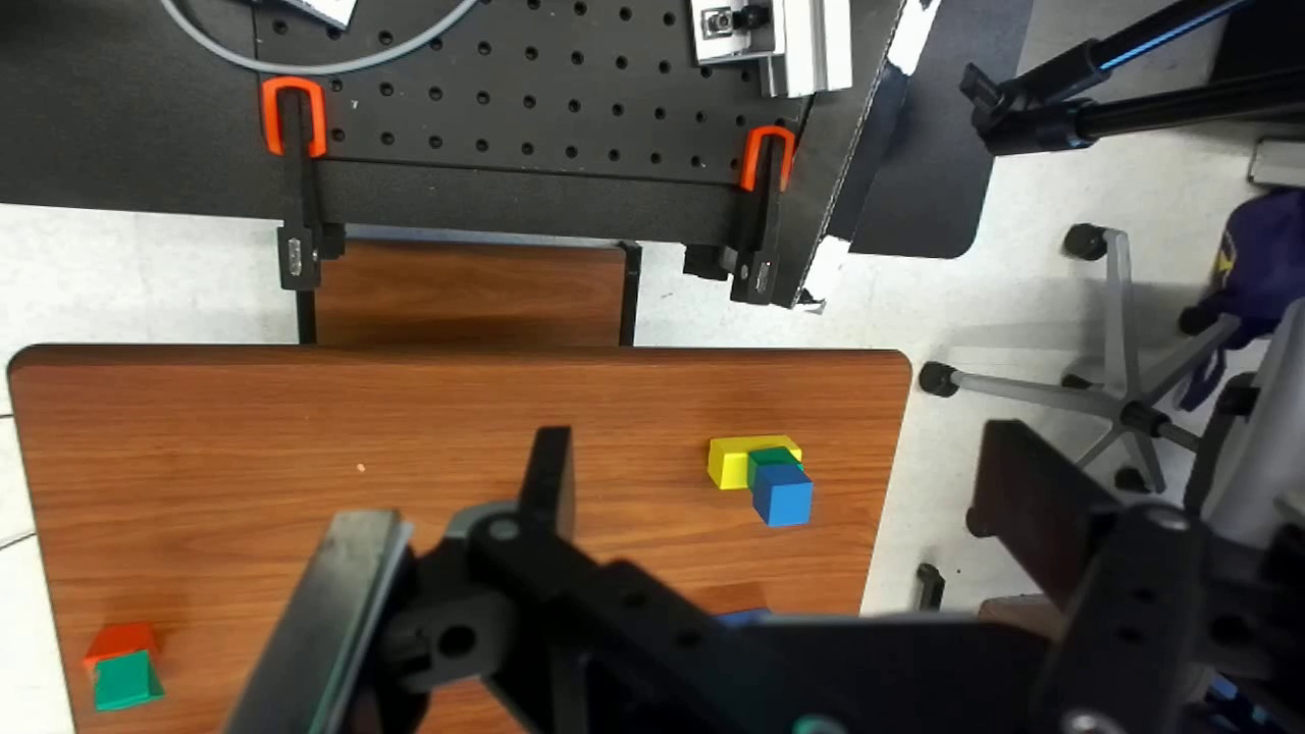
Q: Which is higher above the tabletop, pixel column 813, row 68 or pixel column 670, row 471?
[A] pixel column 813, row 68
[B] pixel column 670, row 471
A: A
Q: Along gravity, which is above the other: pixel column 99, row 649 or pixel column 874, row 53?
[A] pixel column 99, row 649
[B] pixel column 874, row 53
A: B
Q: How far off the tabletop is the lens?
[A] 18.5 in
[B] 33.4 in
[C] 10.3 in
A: A
